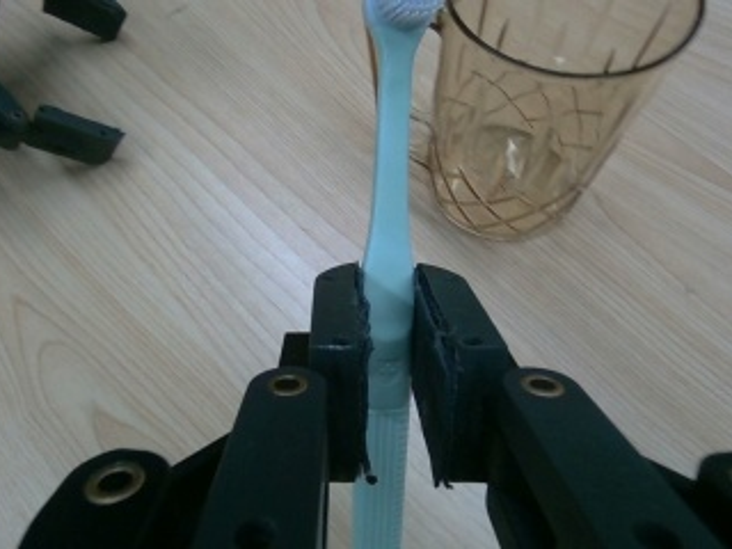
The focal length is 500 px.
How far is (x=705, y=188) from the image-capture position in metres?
0.243

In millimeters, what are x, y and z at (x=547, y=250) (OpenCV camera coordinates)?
(82, -11, 229)

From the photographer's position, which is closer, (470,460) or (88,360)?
(470,460)

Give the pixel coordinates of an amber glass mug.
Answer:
(534, 113)

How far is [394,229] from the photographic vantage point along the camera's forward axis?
0.340ft

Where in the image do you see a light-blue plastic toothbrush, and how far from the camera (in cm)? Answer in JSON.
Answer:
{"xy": [387, 229], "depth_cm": 10.3}

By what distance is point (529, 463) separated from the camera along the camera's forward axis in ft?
0.207

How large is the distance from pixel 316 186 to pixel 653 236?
0.520ft

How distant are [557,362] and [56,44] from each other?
0.333 meters

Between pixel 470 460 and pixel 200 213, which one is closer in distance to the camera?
pixel 470 460

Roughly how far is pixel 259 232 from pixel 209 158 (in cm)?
5.4

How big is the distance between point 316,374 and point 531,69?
11.4 cm

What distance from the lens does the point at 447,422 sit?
8.0 centimetres

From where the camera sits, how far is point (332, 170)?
25.0 cm

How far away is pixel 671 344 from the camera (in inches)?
8.26

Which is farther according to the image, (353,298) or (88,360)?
(88,360)

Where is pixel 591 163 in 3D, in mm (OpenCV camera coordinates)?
(82, -41, 186)

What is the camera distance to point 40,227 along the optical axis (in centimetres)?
23.6

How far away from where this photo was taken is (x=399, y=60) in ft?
0.318
